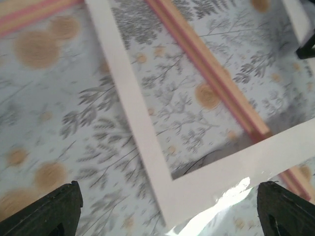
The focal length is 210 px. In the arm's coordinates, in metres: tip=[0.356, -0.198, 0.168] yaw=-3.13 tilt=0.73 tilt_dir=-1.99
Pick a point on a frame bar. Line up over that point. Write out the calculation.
Frame bar: pixel (144, 130)
Going straight down, the gripper lands at: (119, 176)
Error right in the picture ≈ 0.025 m
Error up in the picture ≈ 0.053 m
Picture right, in the arm's axes = (cos(yaw), sin(yaw)) = (cos(-3.13), sin(-3.13)) = (-1.000, -0.012)
Picture up, in the arm's axes = (-sin(yaw), cos(yaw)) = (0.012, -1.000)
Move = error right × picture right + error up × picture up = 0.025 × (-1.000, -0.012) + 0.053 × (0.012, -1.000) = (-0.024, -0.053) m
Target = tip + move = (0.356, -0.198) + (-0.024, -0.053) = (0.332, -0.251) m
Length of the move = √((-0.024)² + (-0.053)²) = 0.058 m
Lined up before the move (within 0.02 m)? 0.058 ≥ 0.02, so no
